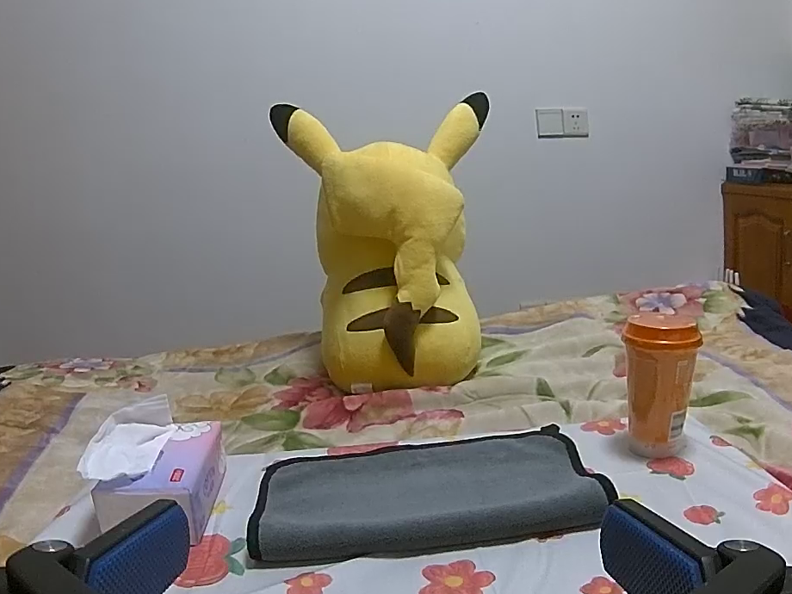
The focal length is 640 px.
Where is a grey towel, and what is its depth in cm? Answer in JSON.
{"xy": [515, 485], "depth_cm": 54.7}
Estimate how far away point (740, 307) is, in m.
1.122
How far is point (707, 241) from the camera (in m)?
2.009
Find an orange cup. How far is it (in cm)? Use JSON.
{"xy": [663, 342], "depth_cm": 57.4}
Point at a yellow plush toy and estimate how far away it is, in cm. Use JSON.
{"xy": [400, 323], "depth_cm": 85.7}
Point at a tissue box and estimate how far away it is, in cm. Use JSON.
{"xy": [189, 470], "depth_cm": 52.1}
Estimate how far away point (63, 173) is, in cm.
170.9
